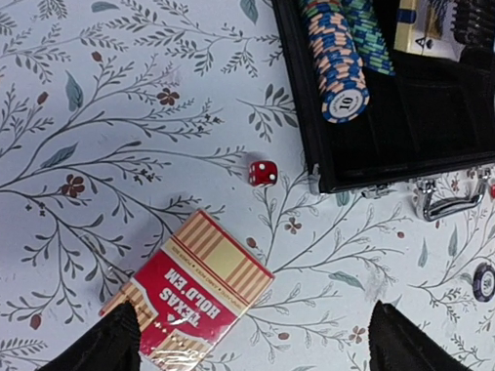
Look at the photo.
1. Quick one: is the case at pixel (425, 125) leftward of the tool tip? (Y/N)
N
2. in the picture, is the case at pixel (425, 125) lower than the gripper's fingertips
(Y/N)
N
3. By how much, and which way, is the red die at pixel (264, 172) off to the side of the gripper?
6 millimeters right
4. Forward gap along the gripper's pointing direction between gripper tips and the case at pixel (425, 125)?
212 millimeters
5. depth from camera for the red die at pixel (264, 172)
222 millimeters
